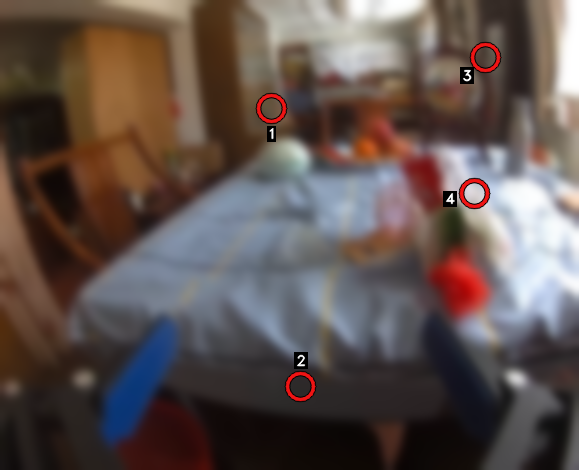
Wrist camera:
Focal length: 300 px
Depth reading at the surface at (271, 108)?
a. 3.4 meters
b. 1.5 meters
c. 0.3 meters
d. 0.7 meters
a.
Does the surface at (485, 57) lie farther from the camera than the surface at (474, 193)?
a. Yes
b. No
a.
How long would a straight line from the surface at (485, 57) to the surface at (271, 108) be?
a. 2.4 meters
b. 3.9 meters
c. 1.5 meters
a.
